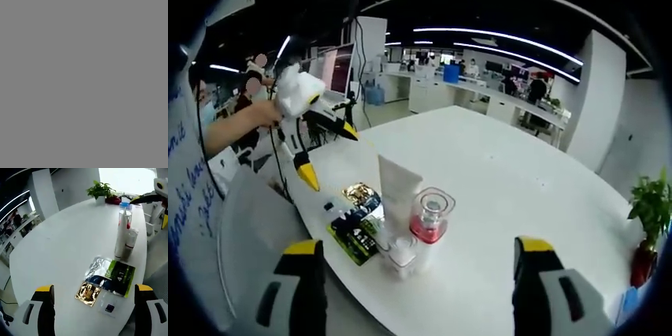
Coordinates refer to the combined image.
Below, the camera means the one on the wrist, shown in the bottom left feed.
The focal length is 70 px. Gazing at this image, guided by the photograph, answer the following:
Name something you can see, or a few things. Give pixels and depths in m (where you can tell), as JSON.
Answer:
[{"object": "small clear sachet", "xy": [109, 305]}, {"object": "clear bottle", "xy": [124, 217]}, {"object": "gold foil sachet", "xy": [87, 292], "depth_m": 0.205}, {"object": "potted plant", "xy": [99, 191], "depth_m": 0.688}, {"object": "green-and-black packet", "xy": [120, 274], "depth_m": 0.214}, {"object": "silver packet", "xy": [97, 266], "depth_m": 0.258}]

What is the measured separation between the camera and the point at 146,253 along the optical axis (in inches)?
9.39

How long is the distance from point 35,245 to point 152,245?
72.4cm

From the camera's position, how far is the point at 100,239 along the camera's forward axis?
1.152 feet

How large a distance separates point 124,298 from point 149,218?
5.199 feet

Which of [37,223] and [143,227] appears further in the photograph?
[37,223]

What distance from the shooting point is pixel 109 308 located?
156 millimetres

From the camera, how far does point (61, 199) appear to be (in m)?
2.44

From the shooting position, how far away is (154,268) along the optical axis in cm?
20.2

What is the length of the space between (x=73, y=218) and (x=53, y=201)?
2380mm

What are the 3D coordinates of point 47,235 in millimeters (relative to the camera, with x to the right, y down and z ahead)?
(-285, -132, 519)

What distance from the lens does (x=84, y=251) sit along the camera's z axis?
0.32 metres

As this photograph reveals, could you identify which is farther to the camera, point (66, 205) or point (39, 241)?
point (66, 205)

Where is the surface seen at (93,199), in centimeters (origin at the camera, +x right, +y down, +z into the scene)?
(16.8, -108.9, 125.1)

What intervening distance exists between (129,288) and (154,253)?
224 millimetres

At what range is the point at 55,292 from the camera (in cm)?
22.2

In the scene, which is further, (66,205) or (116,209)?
(66,205)

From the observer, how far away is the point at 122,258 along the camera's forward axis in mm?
237
